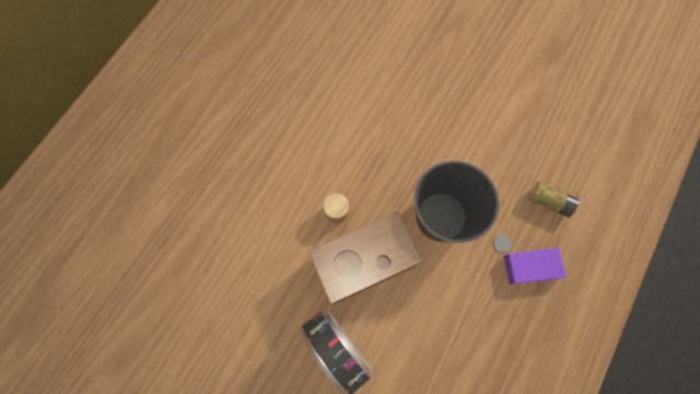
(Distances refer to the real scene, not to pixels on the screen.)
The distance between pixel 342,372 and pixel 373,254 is 12.2 cm.
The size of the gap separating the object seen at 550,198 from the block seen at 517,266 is 4.3 cm.
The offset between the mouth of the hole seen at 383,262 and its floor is 1.3 cm.
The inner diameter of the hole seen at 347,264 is 3.1 cm.
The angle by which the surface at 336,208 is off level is 0 degrees.
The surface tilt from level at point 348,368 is 25 degrees.
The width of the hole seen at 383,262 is 1.6 cm.
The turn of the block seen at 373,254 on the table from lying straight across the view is 24 degrees.
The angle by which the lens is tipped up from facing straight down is 15 degrees.
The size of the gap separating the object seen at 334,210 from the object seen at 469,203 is 7.6 cm.
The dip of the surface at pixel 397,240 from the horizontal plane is 0 degrees.
